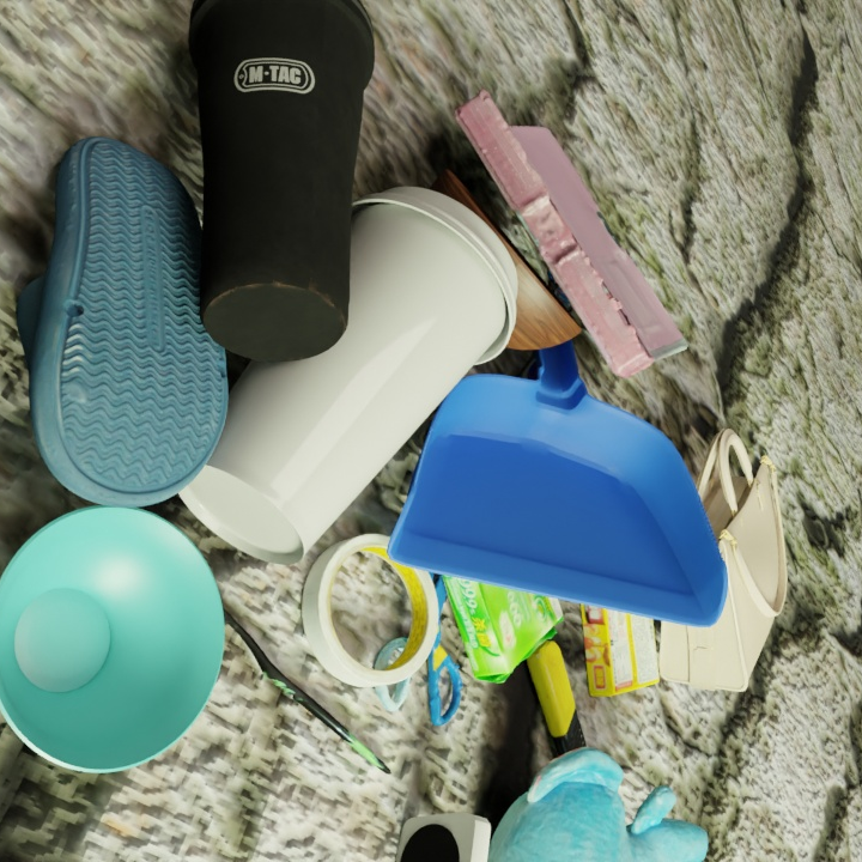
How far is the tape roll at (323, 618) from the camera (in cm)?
68.5
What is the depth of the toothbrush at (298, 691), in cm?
63.6
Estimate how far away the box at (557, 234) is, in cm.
86.8
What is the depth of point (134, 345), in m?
0.526
